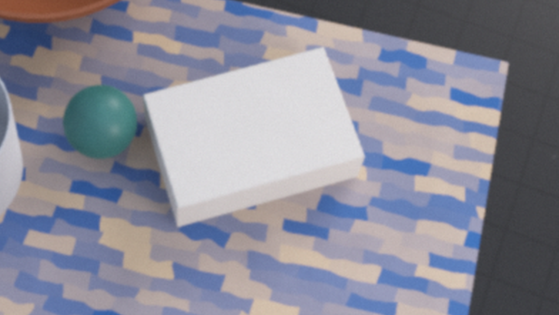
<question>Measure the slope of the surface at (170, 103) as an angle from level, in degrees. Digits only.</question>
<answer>0</answer>
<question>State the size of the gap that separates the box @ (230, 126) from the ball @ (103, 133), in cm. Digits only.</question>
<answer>0.6</answer>
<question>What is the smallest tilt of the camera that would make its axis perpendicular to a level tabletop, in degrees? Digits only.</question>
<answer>22</answer>
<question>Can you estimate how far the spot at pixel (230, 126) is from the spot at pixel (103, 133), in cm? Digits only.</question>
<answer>7.2</answer>
